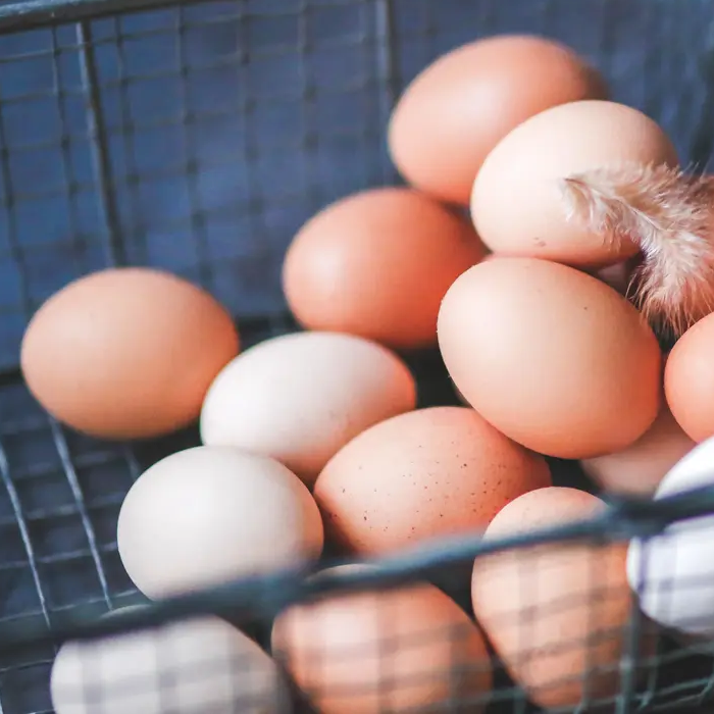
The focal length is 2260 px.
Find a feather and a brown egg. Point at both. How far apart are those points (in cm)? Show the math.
Feather: at (658, 234), depth ≈ 58.8 cm
Brown egg: at (422, 480), depth ≈ 58.0 cm
Offset in the image plane ≈ 8.8 cm
Depth offset = 58.8 - 58.0 = 0.8 cm
Total distance = √(offset in the image plane² + depth offset²) = √(8.8² + 0.8²) = 8.8 cm
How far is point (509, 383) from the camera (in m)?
0.572
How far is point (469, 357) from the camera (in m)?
0.578
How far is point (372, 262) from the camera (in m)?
0.636
